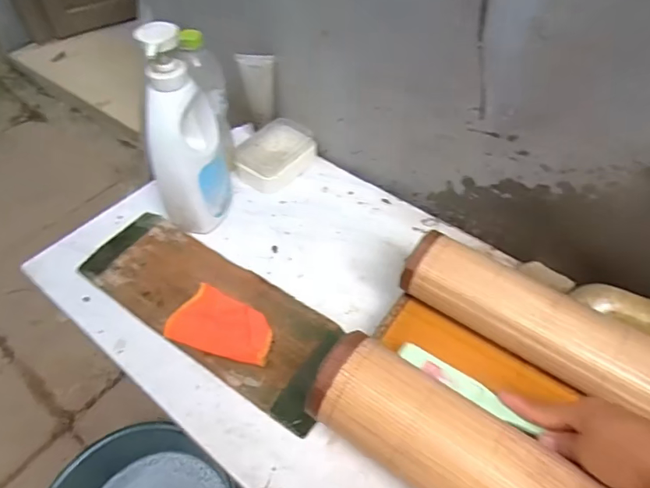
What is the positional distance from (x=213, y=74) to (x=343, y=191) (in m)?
0.263

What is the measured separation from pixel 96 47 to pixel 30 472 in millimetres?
1397

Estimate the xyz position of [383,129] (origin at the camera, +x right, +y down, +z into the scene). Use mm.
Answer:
(86, -170, 702)

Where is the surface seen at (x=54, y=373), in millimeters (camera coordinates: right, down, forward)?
(-559, 267, 976)

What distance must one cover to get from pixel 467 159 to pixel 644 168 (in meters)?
0.201

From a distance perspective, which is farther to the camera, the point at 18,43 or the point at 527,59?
the point at 18,43

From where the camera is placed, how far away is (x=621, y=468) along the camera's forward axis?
0.349 meters

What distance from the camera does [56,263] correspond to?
2.160ft

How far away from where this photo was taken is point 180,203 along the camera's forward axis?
0.644 metres

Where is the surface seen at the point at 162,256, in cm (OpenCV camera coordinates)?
(-22.5, 1.7, 65.1)

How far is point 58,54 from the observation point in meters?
1.707

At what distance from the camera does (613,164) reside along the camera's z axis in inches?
19.22

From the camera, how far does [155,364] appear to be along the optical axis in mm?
567

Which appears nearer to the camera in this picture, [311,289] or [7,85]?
[311,289]

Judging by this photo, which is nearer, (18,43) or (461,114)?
(461,114)

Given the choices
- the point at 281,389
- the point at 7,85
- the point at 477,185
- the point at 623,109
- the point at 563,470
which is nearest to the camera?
the point at 563,470

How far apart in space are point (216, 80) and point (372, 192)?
294mm

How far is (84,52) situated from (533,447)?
1.840 metres

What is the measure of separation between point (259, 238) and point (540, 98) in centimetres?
40.7

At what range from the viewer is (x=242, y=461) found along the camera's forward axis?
0.496 metres

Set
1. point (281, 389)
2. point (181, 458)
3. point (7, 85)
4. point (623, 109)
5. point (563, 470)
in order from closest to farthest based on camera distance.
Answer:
point (563, 470), point (623, 109), point (281, 389), point (181, 458), point (7, 85)

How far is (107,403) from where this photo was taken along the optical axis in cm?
108.3

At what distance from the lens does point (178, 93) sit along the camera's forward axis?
57.0cm
